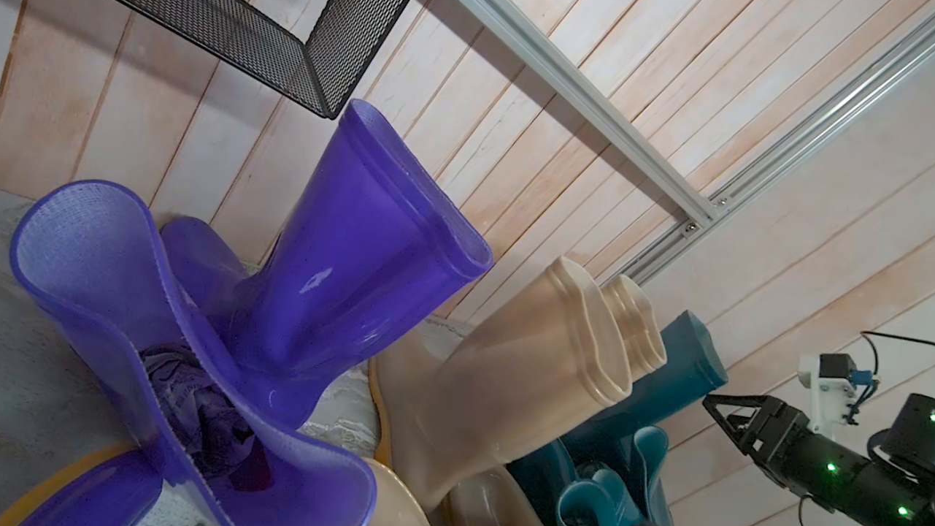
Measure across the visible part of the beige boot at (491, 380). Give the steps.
Real span ≈ 26.2 cm
Opposite edges: (381, 444), (610, 312)
Span in pixels = sqrt((610 - 381)^2 + (444 - 312)^2) = 264 px
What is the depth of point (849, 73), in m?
0.717
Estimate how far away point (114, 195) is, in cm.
18.2
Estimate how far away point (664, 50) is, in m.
0.601
